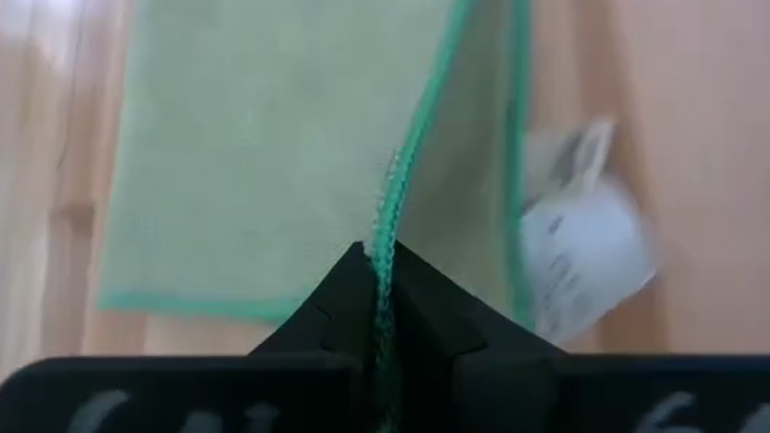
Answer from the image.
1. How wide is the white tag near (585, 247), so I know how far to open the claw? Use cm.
3.3 cm
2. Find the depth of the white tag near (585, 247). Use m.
0.133 m
